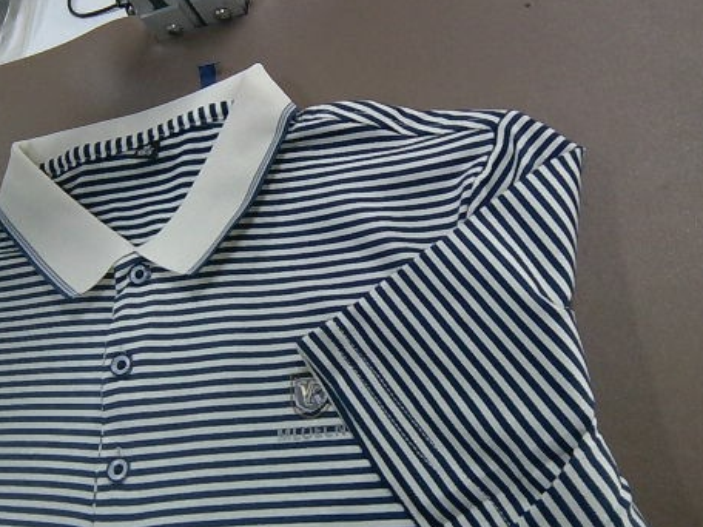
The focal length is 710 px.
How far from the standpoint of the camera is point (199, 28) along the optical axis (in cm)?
44.0

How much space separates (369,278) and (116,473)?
0.150m

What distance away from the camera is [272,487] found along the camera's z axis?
1.016 feet

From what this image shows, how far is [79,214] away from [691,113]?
0.320 m

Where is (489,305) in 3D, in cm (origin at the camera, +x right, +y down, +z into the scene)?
(5.8, 1.8, 30.1)

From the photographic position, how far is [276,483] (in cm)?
31.0

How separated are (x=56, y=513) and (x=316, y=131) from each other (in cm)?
22.5

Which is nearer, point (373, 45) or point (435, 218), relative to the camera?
point (435, 218)

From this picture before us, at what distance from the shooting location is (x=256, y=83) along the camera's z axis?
393 mm

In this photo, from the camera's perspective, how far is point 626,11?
35.3 centimetres

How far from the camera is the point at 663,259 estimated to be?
30.0 centimetres

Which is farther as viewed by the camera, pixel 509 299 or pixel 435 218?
pixel 435 218

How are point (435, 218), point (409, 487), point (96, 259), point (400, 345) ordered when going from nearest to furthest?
point (409, 487) → point (400, 345) → point (435, 218) → point (96, 259)

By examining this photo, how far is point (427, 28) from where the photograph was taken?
38.8cm

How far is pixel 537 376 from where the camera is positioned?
281mm

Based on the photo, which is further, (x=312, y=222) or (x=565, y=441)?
(x=312, y=222)

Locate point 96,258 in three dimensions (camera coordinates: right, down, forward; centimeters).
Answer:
(-13.8, -0.3, 38.6)

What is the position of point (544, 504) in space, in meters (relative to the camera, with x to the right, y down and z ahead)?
(0.070, 0.087, 0.258)

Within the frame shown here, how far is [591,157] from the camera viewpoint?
0.330 meters

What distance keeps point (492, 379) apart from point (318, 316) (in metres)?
0.090

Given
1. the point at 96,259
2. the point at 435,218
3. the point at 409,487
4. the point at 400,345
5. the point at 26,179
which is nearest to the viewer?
the point at 409,487

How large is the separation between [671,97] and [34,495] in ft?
1.164

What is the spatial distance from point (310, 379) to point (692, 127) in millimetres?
206
